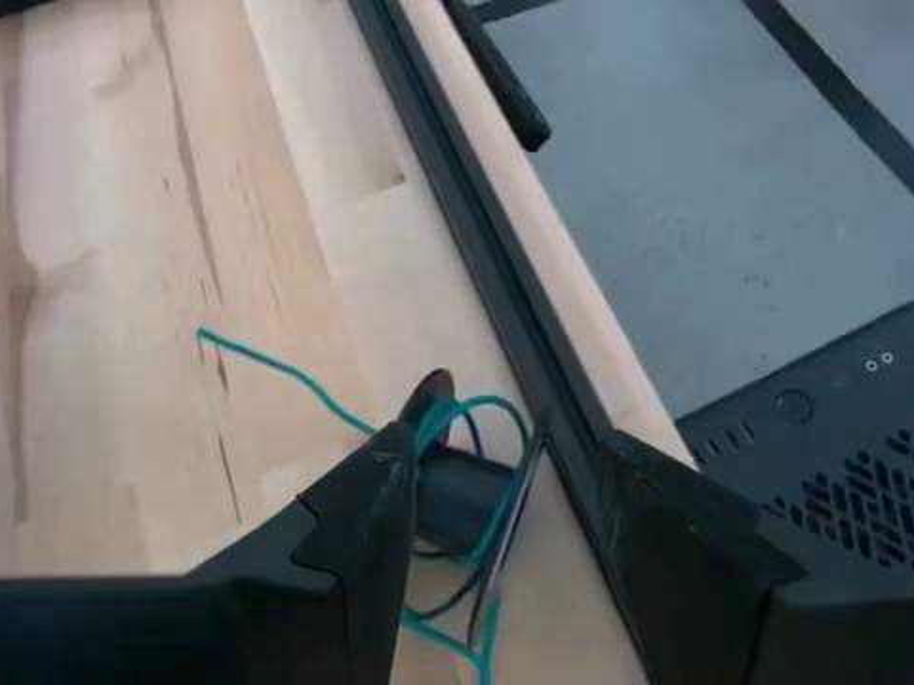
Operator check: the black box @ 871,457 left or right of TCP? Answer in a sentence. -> From the hand's current position, the black box @ 871,457 is to the right.
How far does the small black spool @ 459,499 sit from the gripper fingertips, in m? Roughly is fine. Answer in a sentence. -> From the fingertips, the distance to the small black spool @ 459,499 comes to 0.06 m.
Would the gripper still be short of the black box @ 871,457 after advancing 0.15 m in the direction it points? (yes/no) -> Yes.
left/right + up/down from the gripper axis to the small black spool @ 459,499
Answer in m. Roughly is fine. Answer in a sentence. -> The gripper should go 0.01 m to the left and 0.04 m down.
